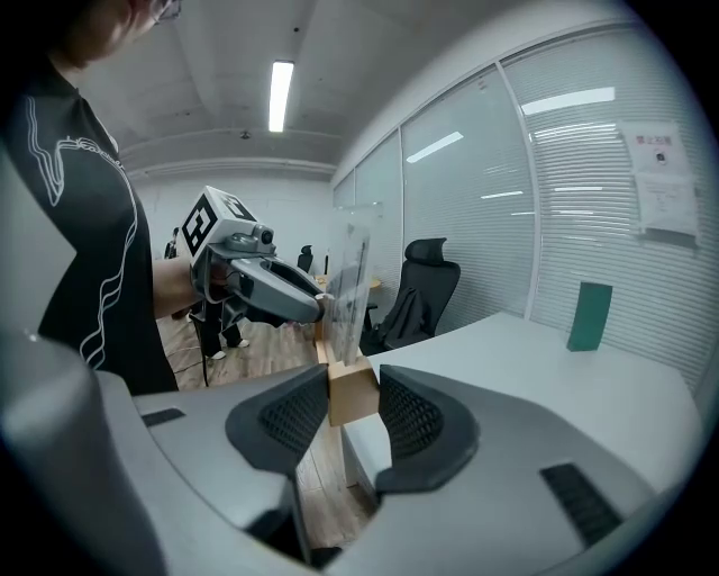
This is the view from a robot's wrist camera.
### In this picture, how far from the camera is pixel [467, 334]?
59.7 cm

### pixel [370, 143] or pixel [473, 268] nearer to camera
Pixel [473, 268]

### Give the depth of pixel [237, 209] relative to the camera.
16.6 cm

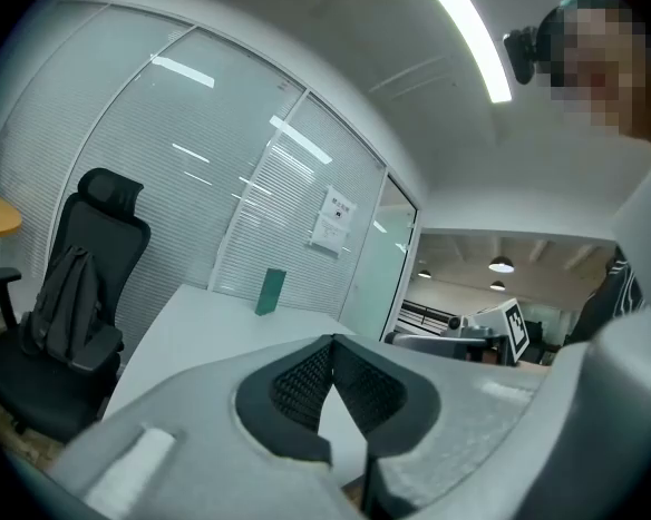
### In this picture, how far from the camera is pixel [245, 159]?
90.9 cm

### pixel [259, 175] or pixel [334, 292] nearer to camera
Pixel [259, 175]

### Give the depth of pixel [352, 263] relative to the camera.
151.9 cm

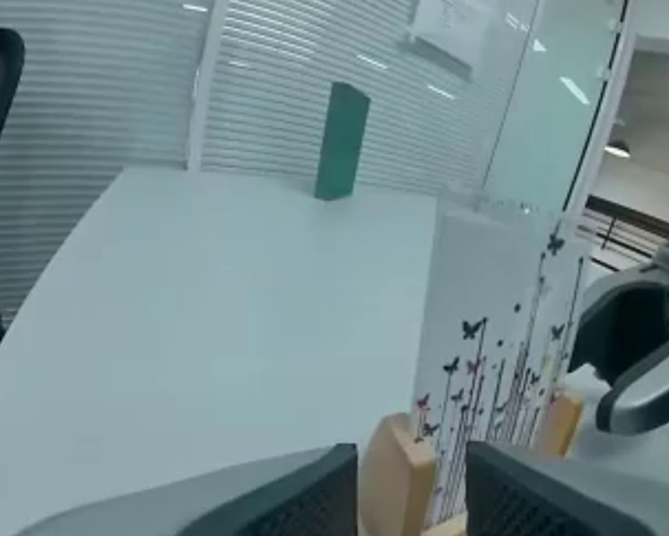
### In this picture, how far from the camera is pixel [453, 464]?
11.4 cm

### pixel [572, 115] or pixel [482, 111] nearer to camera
Pixel [482, 111]

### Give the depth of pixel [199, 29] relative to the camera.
70.4 cm

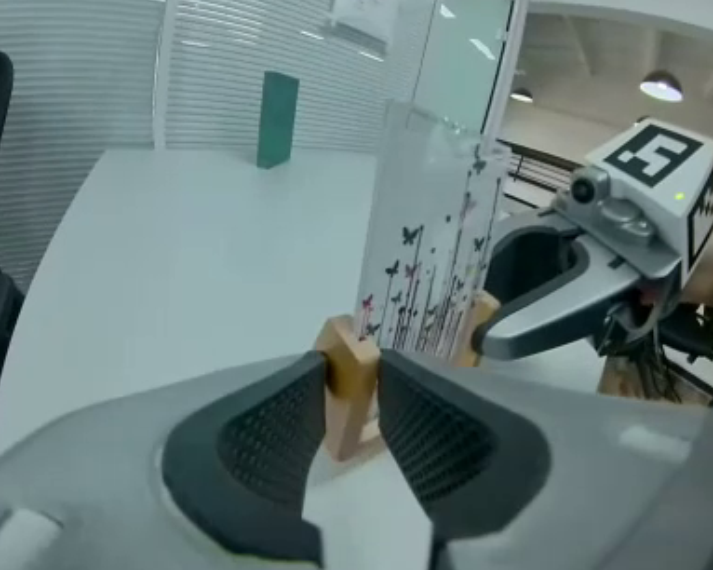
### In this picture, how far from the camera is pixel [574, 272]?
14.2 cm

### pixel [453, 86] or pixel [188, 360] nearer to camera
Pixel [188, 360]

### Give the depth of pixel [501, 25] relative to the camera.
127.6 cm

